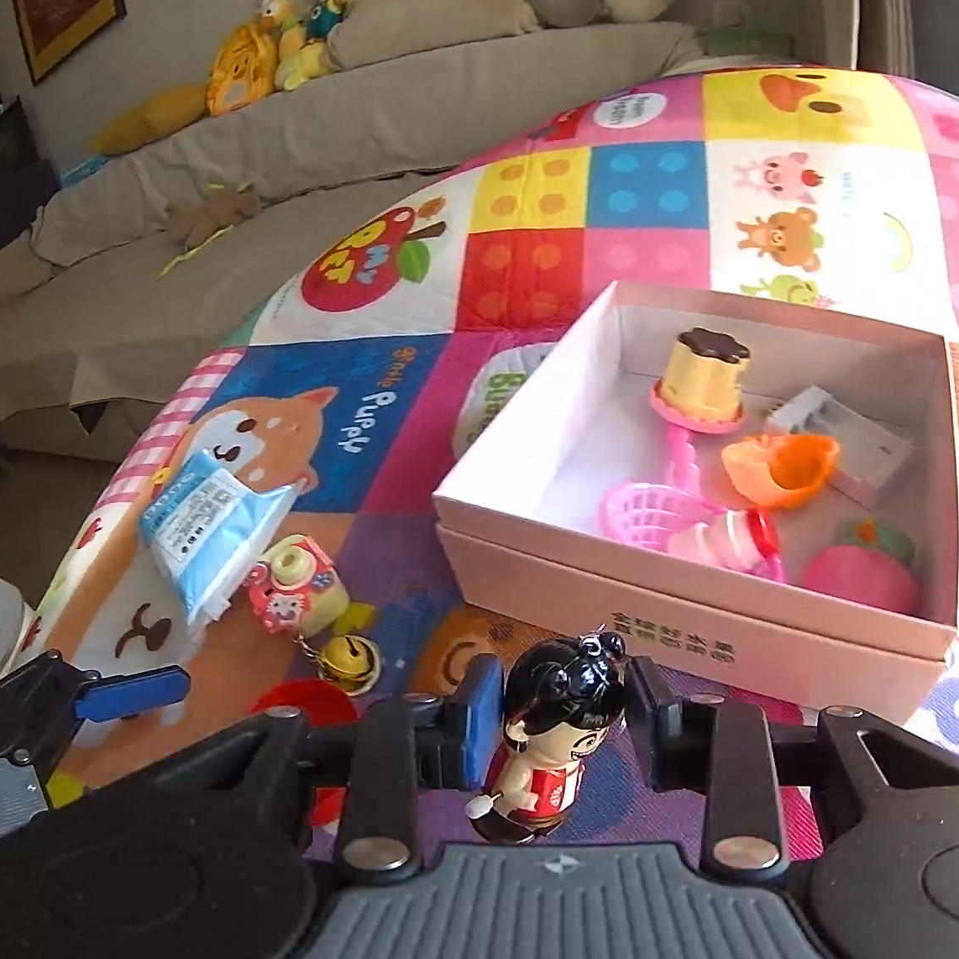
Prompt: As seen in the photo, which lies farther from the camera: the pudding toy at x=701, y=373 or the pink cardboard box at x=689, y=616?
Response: The pudding toy

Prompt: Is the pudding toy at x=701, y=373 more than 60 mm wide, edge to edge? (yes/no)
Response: No

